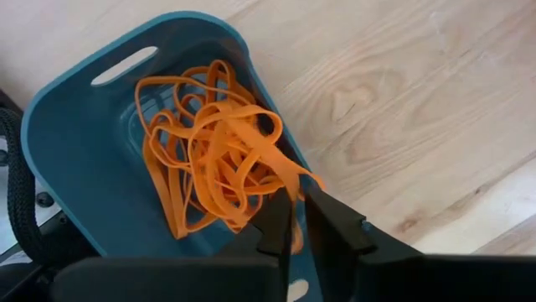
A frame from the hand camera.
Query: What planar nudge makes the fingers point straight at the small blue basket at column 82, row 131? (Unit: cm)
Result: Left 10.4 centimetres; up 2.0 centimetres.
